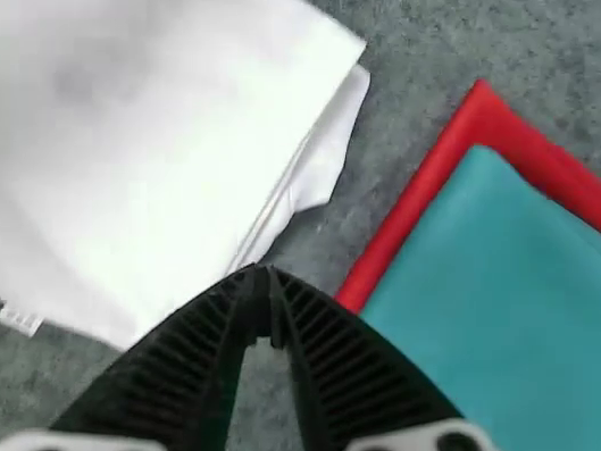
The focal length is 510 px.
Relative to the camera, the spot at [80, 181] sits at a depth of 19.8cm.
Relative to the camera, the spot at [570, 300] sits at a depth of 21.6cm.
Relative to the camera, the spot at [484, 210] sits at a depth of 20.3cm.
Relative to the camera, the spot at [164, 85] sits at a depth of 19.6cm.
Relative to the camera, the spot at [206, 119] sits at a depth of 20.0cm.
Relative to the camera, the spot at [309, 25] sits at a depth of 19.7cm.
